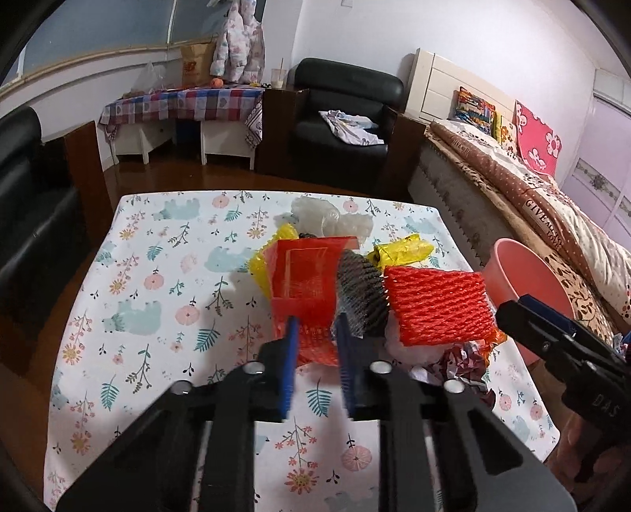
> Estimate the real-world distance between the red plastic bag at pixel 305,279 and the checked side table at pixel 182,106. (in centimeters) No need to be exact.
about 156 cm
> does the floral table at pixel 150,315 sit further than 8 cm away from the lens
yes
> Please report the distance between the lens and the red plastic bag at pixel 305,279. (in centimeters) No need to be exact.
about 14 cm
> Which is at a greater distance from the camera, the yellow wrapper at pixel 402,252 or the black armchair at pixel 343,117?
the black armchair
